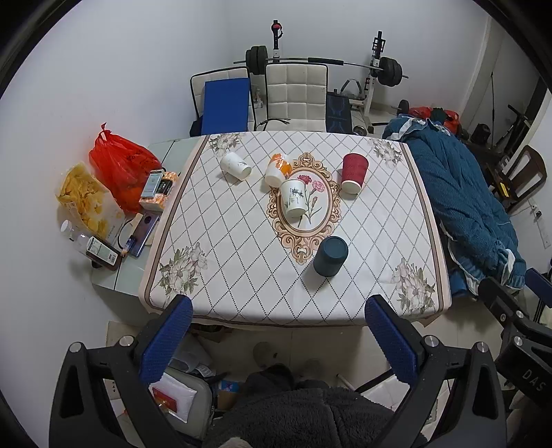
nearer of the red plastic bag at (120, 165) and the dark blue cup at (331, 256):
The dark blue cup.
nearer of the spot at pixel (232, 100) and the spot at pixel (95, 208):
The spot at pixel (95, 208).
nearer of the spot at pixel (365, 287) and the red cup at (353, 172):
The spot at pixel (365, 287).
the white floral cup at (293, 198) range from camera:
0.554 m.
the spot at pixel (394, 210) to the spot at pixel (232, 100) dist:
1.102 m.
